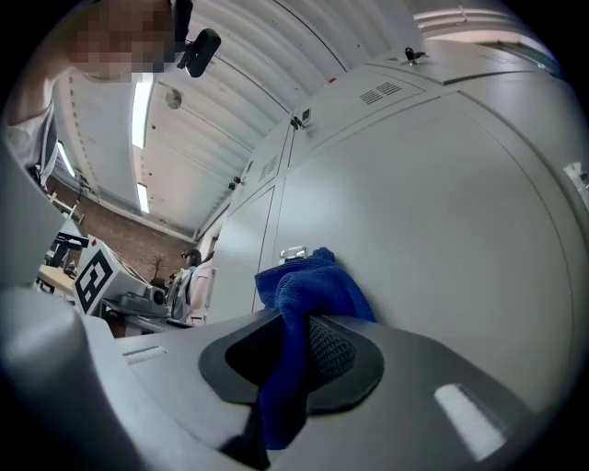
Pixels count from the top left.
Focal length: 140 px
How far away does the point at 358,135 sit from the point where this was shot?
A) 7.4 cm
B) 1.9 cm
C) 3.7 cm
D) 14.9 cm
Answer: D
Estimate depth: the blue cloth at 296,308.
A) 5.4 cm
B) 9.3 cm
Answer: B
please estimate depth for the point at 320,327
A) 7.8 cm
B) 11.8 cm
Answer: A
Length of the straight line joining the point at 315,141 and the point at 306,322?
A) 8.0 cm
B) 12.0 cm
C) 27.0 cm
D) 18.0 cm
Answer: C
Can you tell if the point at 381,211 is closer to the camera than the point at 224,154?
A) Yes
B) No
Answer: A
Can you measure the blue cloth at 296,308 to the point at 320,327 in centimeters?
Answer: 2.2 cm
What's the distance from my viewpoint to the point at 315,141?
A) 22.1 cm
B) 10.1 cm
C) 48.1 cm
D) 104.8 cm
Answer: A
